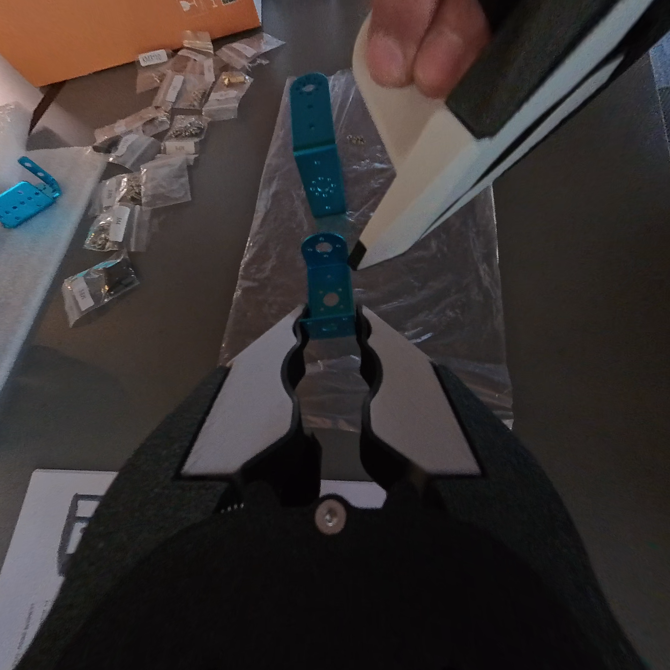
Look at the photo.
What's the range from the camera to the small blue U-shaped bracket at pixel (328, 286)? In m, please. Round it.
Somewhere near 0.15 meters.
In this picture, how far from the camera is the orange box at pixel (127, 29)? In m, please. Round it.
0.30 meters from the camera.
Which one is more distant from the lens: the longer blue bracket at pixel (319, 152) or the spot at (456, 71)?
The longer blue bracket at pixel (319, 152) is more distant.
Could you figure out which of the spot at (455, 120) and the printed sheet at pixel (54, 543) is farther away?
The printed sheet at pixel (54, 543), by depth.
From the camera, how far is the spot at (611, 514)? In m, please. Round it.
The depth is 0.13 meters.
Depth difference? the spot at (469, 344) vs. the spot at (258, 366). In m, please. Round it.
It's 0.07 meters farther away.
